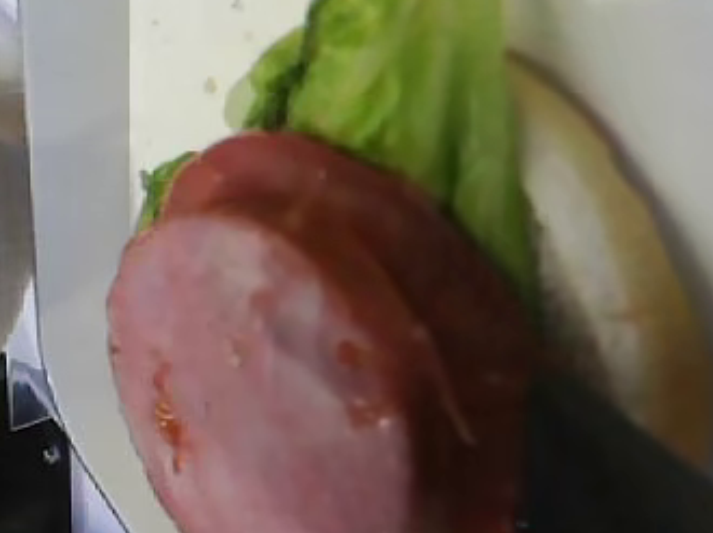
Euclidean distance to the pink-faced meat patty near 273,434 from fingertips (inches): 0.8
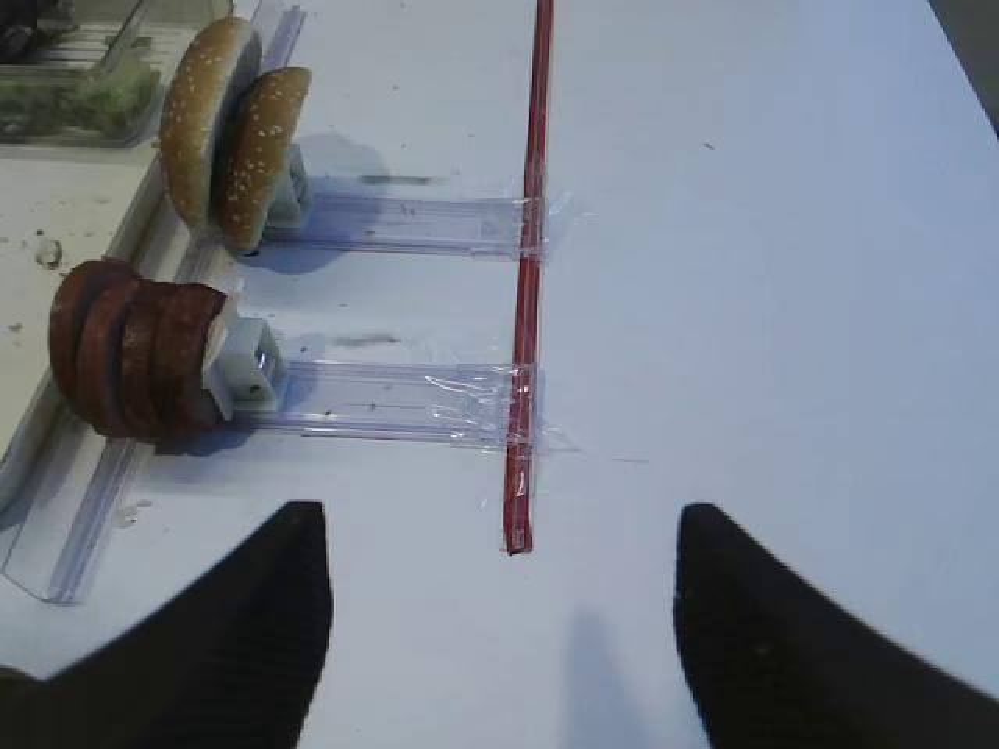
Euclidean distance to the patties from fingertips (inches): 8.4
